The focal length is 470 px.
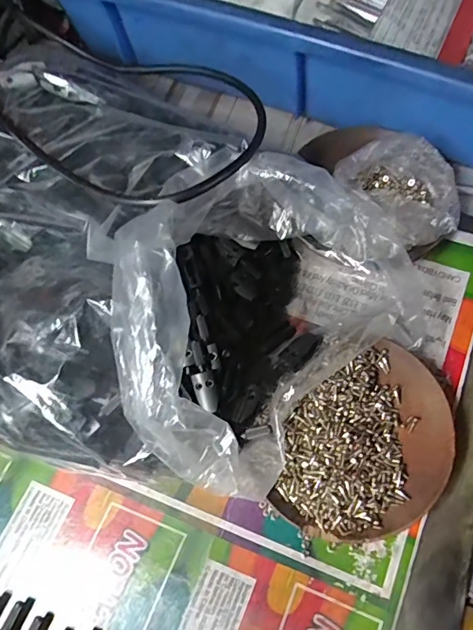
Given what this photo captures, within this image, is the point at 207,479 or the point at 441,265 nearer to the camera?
the point at 207,479

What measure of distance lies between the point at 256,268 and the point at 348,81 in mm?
143

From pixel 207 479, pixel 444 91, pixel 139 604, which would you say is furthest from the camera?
pixel 444 91

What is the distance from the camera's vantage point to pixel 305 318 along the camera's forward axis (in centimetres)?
30.6

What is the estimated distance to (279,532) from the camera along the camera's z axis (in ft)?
0.828

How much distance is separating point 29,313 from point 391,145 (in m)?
0.242

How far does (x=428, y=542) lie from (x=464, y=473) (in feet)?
0.144

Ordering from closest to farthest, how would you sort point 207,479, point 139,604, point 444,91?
point 207,479
point 139,604
point 444,91

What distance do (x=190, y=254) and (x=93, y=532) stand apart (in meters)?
0.175

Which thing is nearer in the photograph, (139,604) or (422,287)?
(139,604)

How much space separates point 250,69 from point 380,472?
0.972 ft

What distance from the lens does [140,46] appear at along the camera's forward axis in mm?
393

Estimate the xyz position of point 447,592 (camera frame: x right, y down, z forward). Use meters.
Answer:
(0.110, 0.145, 0.224)

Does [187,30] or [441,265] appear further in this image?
[187,30]

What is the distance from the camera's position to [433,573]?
0.229 meters

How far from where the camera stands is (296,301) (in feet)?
1.027

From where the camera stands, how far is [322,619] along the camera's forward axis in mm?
230

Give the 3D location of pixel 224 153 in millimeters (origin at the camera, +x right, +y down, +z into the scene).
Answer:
(-5, -93, 284)

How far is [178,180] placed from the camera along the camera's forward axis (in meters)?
0.274

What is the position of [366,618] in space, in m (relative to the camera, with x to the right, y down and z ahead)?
(0.067, 0.158, 0.226)

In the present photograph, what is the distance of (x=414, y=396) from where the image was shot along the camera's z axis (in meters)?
0.263

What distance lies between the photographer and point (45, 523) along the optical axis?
0.890ft

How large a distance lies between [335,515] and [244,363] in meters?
0.096
